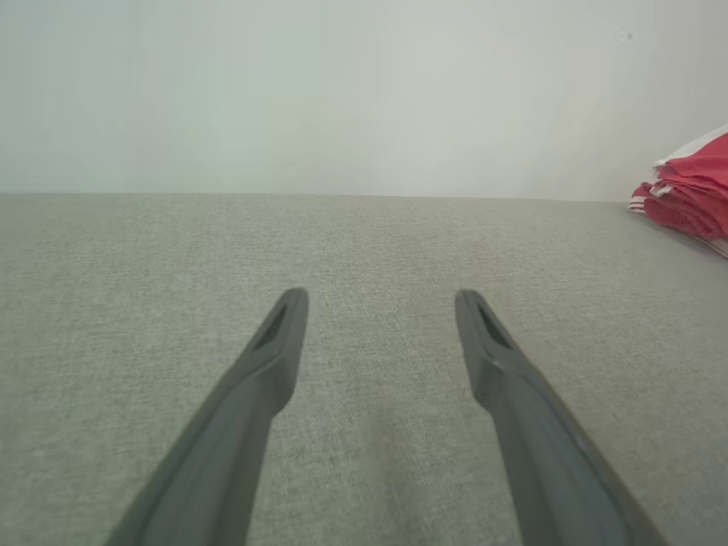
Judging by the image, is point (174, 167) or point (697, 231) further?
point (174, 167)

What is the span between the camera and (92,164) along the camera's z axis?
423 millimetres

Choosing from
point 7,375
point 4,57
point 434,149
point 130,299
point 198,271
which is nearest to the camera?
point 7,375

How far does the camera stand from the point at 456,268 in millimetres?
241

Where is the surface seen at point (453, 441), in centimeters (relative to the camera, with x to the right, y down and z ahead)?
(3.4, 6.4, 13.5)

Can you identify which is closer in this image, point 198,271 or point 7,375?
point 7,375

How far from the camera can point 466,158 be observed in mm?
577

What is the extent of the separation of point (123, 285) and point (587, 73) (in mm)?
684

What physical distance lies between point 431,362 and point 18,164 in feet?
1.663

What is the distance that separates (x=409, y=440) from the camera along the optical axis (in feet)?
0.438

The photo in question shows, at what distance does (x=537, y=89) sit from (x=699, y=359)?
48.5cm

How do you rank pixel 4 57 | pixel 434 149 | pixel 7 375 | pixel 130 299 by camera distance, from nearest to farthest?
pixel 7 375 < pixel 130 299 < pixel 4 57 < pixel 434 149

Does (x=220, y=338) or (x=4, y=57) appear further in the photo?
(x=4, y=57)

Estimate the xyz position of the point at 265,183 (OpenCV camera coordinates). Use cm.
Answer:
(-13.2, -12.2, 50.0)

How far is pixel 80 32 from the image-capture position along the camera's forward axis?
1.184ft

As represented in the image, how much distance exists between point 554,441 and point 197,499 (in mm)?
60

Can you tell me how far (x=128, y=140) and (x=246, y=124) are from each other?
0.136 meters

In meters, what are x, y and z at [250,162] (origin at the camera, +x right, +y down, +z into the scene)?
(-0.147, -0.144, 0.480)

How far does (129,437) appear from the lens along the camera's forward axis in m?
0.119

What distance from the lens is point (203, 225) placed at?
24.9cm

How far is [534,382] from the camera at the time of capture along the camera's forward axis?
0.074 metres

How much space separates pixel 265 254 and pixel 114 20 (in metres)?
0.342

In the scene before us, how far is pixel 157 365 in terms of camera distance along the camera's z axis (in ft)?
0.474
